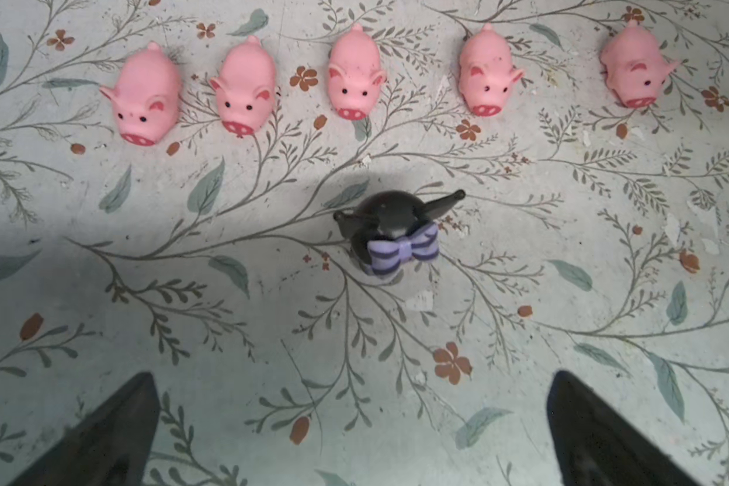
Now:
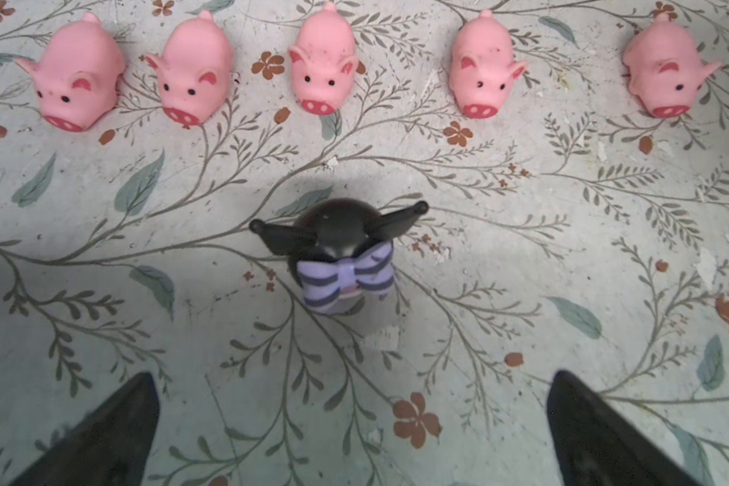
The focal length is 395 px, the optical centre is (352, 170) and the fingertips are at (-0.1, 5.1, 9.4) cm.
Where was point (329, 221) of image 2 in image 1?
[387, 208]
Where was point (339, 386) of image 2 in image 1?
[389, 341]
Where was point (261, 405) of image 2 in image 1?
[328, 360]
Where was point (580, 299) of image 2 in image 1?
[575, 260]
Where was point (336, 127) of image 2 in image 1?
[366, 130]
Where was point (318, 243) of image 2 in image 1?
[379, 226]
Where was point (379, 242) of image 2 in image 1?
[427, 223]
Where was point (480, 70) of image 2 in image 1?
[487, 77]
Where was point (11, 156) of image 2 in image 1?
[93, 169]
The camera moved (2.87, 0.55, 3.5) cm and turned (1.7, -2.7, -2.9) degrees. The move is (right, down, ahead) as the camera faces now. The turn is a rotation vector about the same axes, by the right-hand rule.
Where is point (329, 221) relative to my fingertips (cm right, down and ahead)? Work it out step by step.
Match in image 1: (387, 208)
Lens distortion: small
With the camera's turn undone = (387, 208) rotated by (-1.7, 2.7, 2.9) degrees = (404, 222)
Disparity in x = 404 - 329 = 75 px
Pixels from centre = 404 - 352 = 52 px
Depth = (focal length × move right - pixels from centre × move ahead) / disparity = (395 × 2.87 - 52 × 3.5) / 75 = (1133.65 - 182) / 75 = 951.65 / 75 = 12.7 cm
Right of the camera = (x - centre x) × depth / focal length = (329 - 352) × 12.7 / 395 = -0.7 cm
Down from the camera = (y - centre y) × depth / focal length = (221 - 170) × 12.7 / 395 = 1.6 cm
Offset = (right, down, depth) - fingertips = (-0.7, 1.6, 12.7) - (-0.1, 5.1, 9.4) = (-0.6, -3.5, 3.3) cm
Would closing now pinch that exact spot? no
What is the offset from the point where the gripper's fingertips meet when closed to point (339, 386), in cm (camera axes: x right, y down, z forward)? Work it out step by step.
Match in image 1: (389, 341)
Lens distortion: small
With the camera's turn undone = (389, 341) rotated by (-1.7, 2.7, 2.9) degrees = (399, 358)
Disparity in x = 399 - 339 = 60 px
Pixels from centre = 399 - 352 = 47 px
Depth = (focal length × move right - pixels from centre × move ahead) / disparity = (395 × 2.87 - 47 × 3.5) / 60 = (1133.65 - 164.5) / 60 = 969.15 / 60 = 16.2 cm
Right of the camera ≈ -0.5 cm
Down from the camera ≈ 8.4 cm
Offset = (right, down, depth) - fingertips = (-0.5, 8.4, 16.2) - (-0.1, 5.1, 9.4) = (-0.4, 3.3, 6.8) cm
Would closing now pinch that exact spot? no
